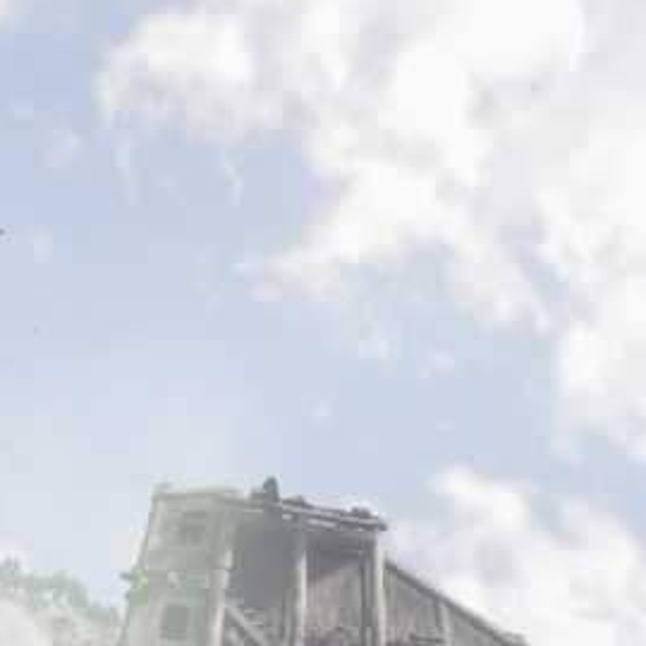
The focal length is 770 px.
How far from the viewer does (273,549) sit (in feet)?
80.3

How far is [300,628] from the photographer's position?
20758 mm

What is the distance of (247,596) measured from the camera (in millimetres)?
23307

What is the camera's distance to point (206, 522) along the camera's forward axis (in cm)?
2247

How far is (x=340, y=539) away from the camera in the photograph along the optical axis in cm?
2278

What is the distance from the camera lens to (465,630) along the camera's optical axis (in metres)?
24.0

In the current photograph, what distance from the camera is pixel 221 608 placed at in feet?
67.9

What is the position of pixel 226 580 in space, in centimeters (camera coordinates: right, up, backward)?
(-286, -743, -2130)

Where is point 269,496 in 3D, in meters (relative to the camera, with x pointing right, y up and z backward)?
(-1.76, -5.40, -22.90)

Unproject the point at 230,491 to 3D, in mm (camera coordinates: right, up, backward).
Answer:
(-2967, -5351, -23234)

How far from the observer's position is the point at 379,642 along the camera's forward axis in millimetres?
20944

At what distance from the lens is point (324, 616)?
23.4 m
